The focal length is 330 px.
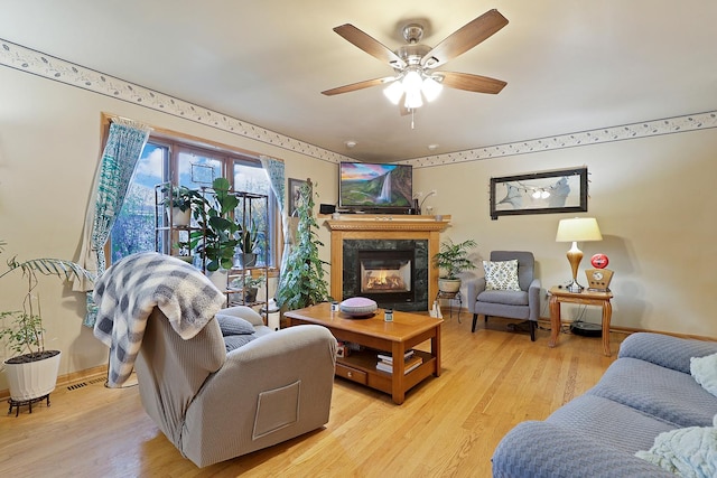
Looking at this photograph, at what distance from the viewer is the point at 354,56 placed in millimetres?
2379

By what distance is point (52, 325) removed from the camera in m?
2.44

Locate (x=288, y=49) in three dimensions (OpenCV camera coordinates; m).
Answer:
(-0.49, -1.31, 2.30)

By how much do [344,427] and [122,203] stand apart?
96.6 inches

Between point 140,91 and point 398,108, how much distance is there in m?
2.34

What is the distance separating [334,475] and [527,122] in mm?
3826

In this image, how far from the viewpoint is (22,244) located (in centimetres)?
232

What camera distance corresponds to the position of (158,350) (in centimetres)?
150

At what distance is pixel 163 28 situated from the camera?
208cm

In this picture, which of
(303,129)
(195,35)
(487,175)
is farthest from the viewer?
(487,175)

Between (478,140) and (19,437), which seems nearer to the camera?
(19,437)

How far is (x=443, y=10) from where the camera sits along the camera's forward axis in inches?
74.9

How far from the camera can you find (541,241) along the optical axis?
4316 millimetres

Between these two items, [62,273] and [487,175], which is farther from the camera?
[487,175]

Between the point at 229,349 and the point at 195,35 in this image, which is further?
the point at 195,35

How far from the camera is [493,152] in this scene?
4.66 m

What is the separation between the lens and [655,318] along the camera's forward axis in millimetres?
3713

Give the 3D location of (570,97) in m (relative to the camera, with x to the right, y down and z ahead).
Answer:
(1.96, -1.31, 3.07)

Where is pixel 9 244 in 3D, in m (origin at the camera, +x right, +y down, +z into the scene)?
(-2.38, 0.04, 2.27)

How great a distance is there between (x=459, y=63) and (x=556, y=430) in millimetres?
2433

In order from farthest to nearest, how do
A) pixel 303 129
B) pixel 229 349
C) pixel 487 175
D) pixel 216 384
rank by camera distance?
pixel 487 175
pixel 303 129
pixel 229 349
pixel 216 384

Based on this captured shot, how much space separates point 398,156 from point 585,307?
3269mm

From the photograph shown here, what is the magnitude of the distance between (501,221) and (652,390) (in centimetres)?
347
